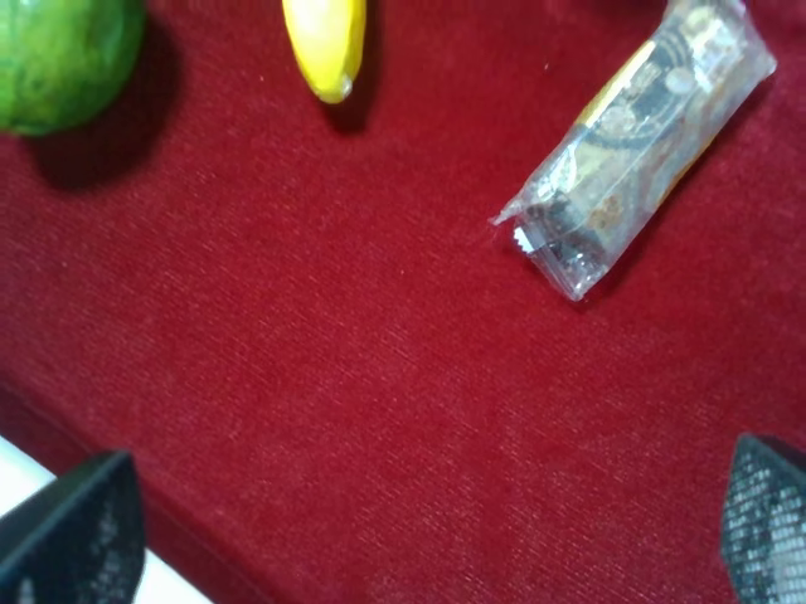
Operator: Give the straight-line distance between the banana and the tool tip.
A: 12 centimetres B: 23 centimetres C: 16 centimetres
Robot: B
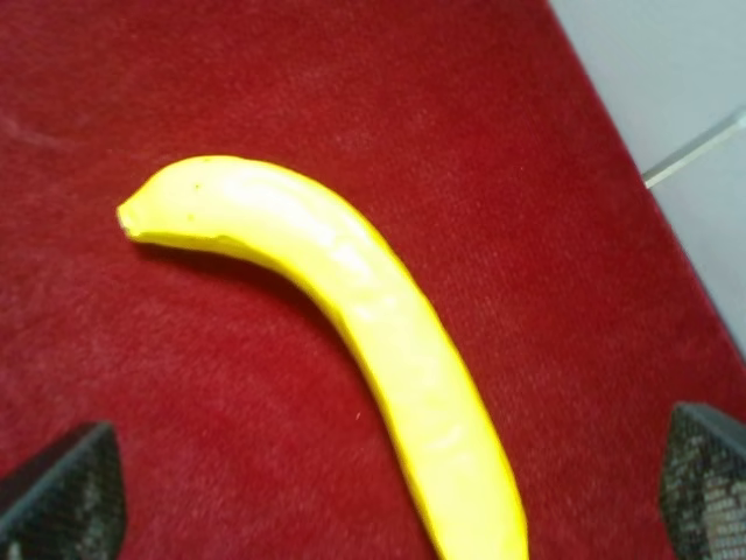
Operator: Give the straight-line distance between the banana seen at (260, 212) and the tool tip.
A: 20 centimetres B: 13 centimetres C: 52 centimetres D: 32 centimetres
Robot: B
